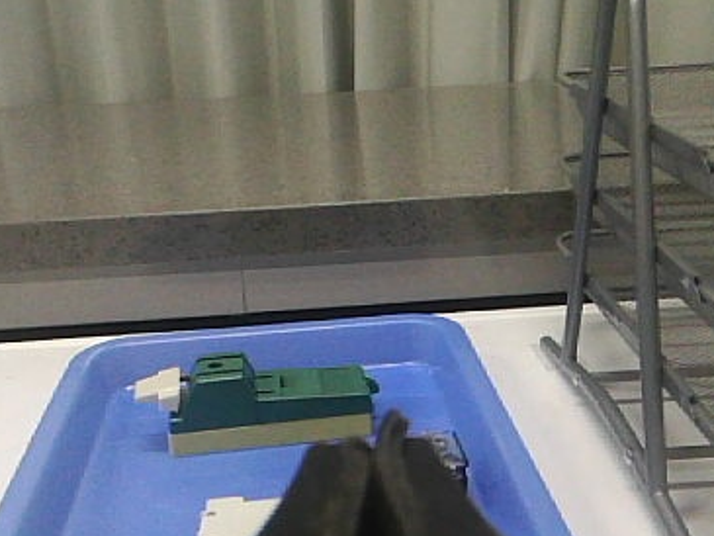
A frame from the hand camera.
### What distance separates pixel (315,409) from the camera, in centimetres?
55.7cm

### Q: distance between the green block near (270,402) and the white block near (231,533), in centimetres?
14.1cm

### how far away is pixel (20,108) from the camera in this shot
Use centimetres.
120.4cm

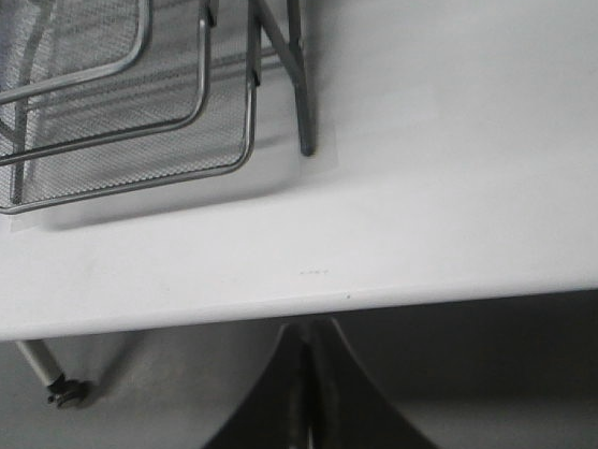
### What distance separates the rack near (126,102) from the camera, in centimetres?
48.0cm

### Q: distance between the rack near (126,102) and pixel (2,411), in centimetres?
131.5cm

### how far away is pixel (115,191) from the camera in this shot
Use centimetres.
39.7cm

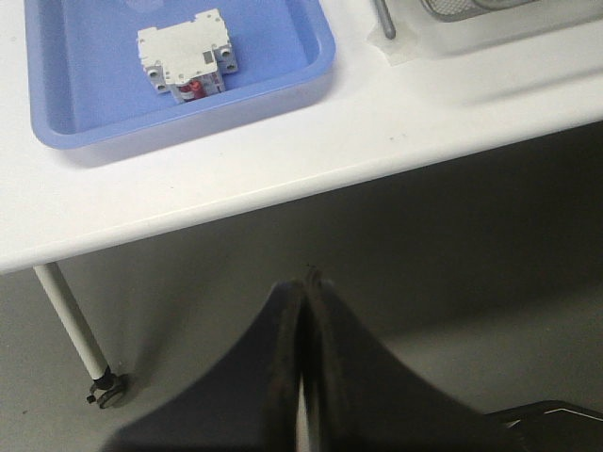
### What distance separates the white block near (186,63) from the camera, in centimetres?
38.0cm

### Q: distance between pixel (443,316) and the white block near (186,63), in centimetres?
91.6cm

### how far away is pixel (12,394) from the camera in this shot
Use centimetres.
111.7cm

